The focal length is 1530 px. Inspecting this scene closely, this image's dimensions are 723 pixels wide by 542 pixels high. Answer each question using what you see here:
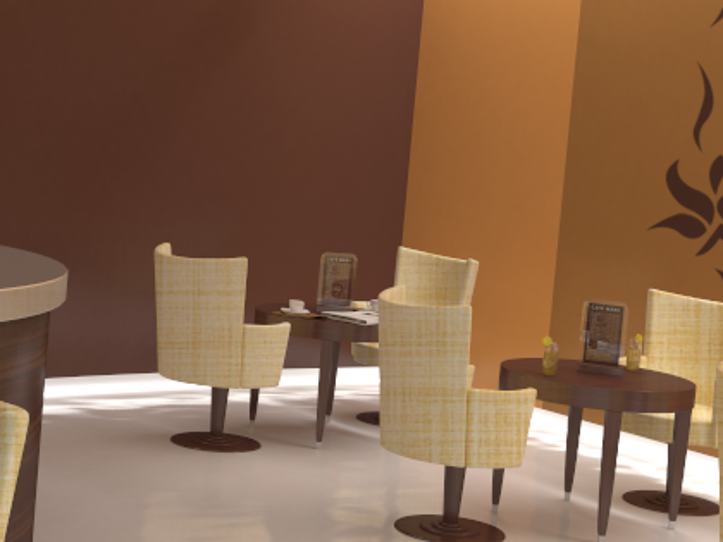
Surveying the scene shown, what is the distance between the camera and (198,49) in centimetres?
939

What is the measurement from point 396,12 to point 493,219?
1.62 m

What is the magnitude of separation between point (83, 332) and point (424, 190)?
8.74 ft

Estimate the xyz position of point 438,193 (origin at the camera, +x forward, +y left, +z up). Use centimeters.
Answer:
(1032, -51, 52)

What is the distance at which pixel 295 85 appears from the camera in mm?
9909

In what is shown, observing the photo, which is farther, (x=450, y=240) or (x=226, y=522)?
(x=450, y=240)

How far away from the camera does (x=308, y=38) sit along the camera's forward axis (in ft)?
32.6

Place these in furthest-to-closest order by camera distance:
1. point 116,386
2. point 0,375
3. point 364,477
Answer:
1. point 116,386
2. point 364,477
3. point 0,375

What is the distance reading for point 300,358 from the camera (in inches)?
402

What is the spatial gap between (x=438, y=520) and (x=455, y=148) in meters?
4.00

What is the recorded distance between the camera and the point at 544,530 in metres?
6.81

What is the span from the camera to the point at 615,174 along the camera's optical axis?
9.03 meters

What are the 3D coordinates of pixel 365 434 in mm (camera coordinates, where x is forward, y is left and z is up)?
(8646, -21, -920)

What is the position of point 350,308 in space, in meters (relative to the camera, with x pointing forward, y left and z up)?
(8.54, 0.06, -0.21)

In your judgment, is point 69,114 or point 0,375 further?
point 69,114

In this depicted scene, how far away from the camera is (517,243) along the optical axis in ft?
31.8

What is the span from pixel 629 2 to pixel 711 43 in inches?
27.1

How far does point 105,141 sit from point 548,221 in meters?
2.75

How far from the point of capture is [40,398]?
5.16 metres

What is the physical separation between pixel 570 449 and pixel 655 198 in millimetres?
1978

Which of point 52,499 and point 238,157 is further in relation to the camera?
point 238,157

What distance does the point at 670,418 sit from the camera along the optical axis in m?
7.31

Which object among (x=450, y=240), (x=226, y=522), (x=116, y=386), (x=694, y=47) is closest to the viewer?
(x=226, y=522)
